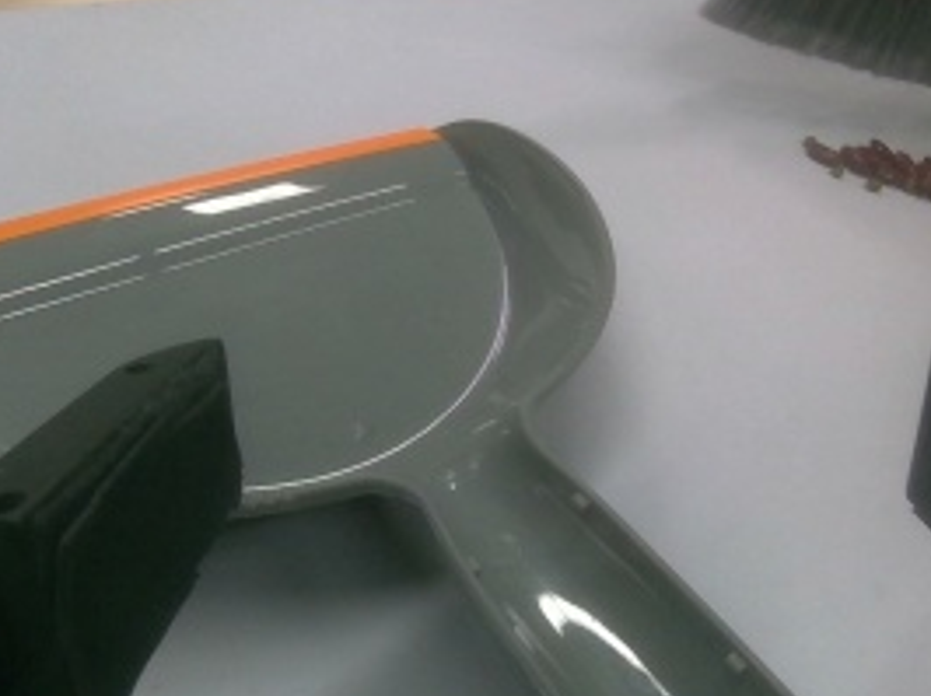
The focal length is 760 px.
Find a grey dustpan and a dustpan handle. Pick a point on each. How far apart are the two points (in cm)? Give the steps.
Grey dustpan: pixel (390, 264), depth: about 22.0 cm
Dustpan handle: pixel (642, 673), depth: about 11.0 cm
Difference across the image: about 8.5 cm
Depth difference = 22.0 - 11.0 = 11.0 cm
Total distance = sqrt(difference across the image^2 + depth difference^2) = sqrt(8.5^2 + 11.0^2) = 13.9 cm
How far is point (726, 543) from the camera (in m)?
0.17
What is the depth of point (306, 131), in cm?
27.6
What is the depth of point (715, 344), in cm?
21.6
